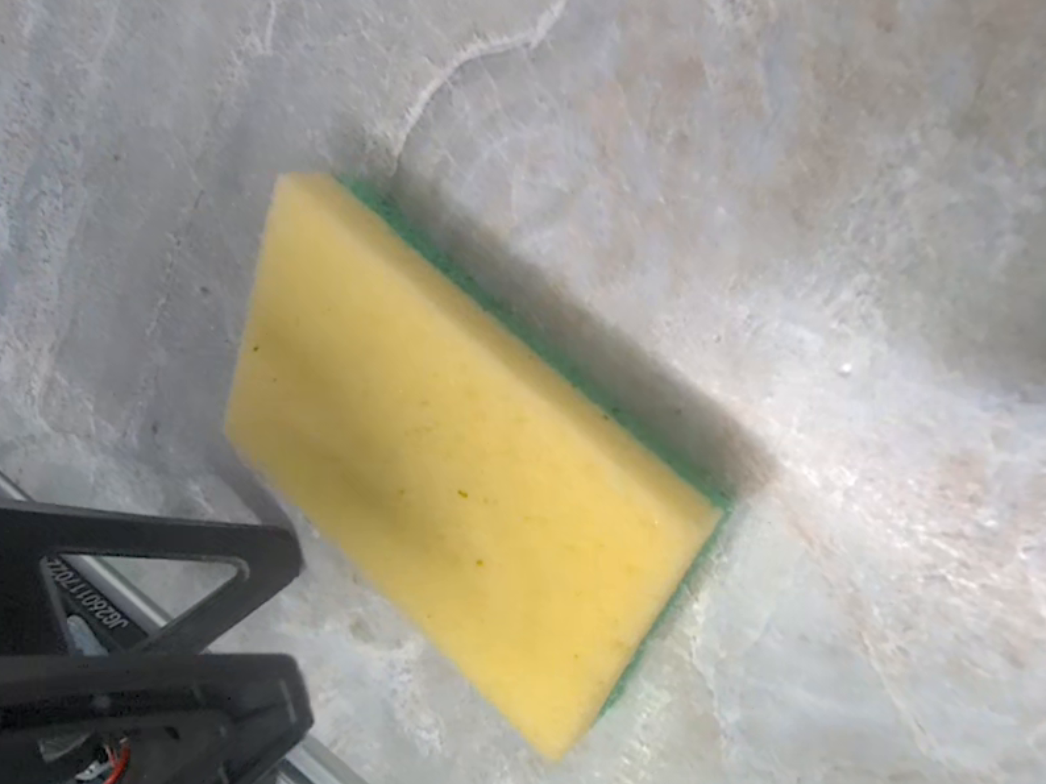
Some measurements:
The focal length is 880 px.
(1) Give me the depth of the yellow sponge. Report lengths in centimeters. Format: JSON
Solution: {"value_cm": 18}
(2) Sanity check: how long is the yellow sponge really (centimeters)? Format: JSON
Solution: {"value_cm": 11}
